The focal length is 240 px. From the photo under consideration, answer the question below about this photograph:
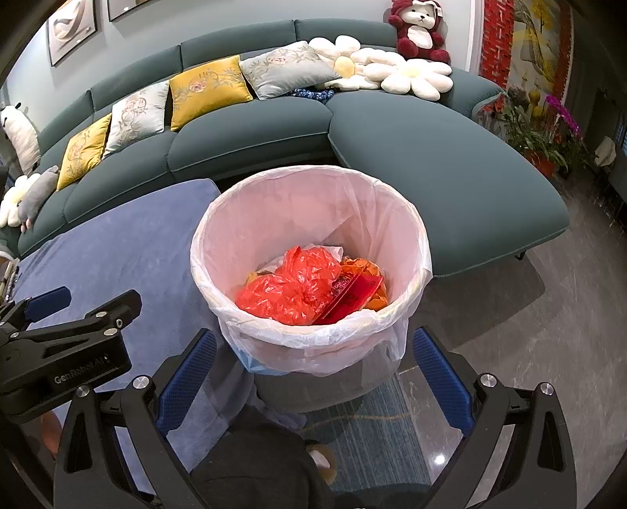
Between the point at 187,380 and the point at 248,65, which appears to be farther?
the point at 248,65

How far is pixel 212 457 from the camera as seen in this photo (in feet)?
0.557

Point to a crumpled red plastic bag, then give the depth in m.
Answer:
(292,288), 0.235 m

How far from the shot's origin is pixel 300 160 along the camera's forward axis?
0.983 meters

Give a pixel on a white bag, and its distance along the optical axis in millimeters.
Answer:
[314,329], 165 millimeters

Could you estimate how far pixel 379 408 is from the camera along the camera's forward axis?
0.558 metres

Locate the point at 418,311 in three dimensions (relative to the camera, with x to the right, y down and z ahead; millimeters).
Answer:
(339, 161, 733)

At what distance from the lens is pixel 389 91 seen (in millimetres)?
960

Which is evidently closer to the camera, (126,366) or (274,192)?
(126,366)

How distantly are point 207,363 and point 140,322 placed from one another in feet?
0.845

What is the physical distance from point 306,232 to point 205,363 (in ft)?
0.997

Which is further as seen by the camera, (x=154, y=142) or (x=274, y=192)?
(x=154, y=142)

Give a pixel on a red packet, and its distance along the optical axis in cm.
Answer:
[353,298], 26.8 cm

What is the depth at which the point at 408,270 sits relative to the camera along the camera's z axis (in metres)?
0.246

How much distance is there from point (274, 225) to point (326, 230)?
0.266 feet

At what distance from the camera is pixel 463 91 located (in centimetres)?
85.4

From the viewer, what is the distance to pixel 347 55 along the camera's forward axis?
102.7 cm

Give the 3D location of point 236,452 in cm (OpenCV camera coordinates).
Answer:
(-7.8, 18.8, 17.5)

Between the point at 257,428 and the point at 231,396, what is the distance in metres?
0.051

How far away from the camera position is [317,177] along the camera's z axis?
322 millimetres
